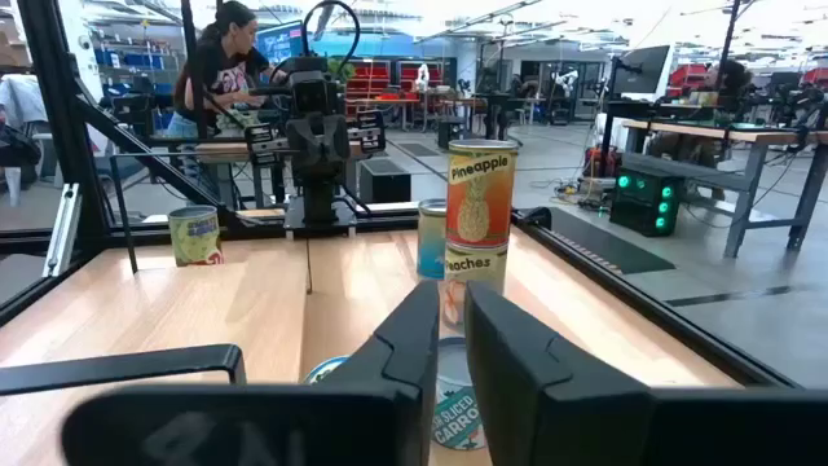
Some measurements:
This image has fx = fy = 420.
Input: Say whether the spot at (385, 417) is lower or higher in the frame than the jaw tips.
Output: In the frame, the spot at (385, 417) appears lower than the jaw tips.
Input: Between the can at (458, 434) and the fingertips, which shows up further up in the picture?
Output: In the picture, the fingertips appear further up.
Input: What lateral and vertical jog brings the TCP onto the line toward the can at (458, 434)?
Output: Move 2.0 cm right and 17.9 cm down to align with the can at (458, 434).
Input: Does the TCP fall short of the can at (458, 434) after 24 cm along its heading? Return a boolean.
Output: False
